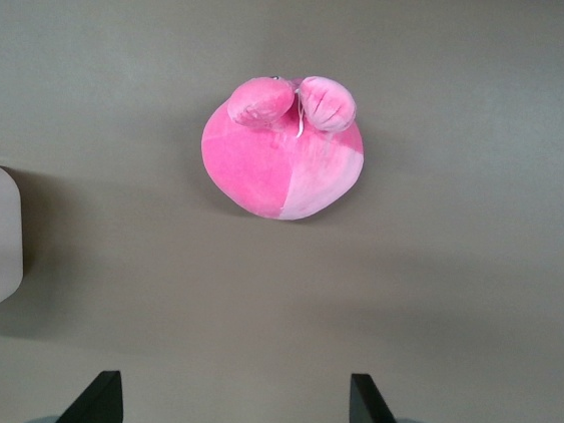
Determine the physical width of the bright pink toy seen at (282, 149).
18.0 centimetres
